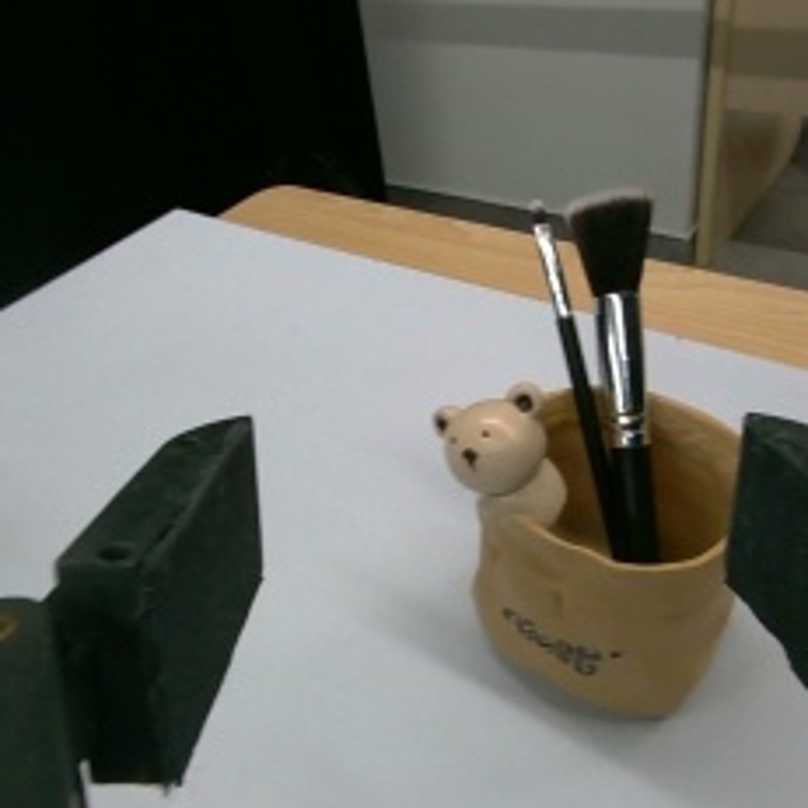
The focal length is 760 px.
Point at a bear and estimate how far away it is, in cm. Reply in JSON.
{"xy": [491, 431], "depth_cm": 19.6}
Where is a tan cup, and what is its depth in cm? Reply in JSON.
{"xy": [606, 624], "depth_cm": 20.4}
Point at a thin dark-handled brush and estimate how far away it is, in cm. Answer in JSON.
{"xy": [606, 218], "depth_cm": 22.1}
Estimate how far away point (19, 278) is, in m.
1.16
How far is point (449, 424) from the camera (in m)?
0.21
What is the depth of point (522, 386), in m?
0.20
